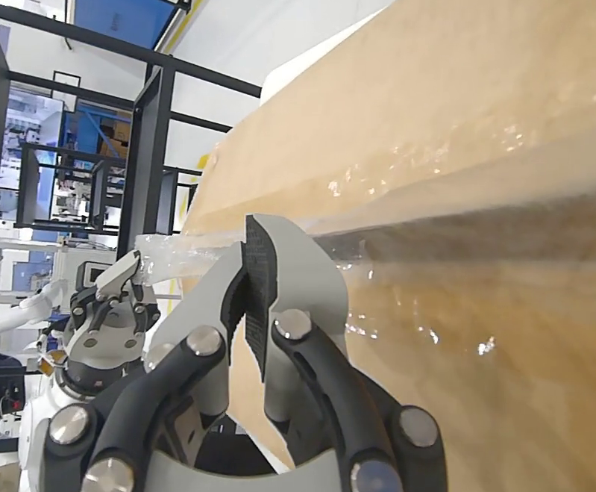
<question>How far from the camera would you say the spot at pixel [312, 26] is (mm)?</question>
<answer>Roughly 1408 millimetres</answer>
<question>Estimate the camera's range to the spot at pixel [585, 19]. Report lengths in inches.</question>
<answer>Roughly 3.9 inches</answer>
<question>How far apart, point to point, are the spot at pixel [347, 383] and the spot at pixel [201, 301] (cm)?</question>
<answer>Roughly 4.5 centimetres</answer>
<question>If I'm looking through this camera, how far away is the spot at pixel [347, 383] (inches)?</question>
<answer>Roughly 2.9 inches</answer>
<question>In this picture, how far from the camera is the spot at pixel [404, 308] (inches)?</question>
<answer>Roughly 5.7 inches</answer>
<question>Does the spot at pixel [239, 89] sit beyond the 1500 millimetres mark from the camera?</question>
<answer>No</answer>
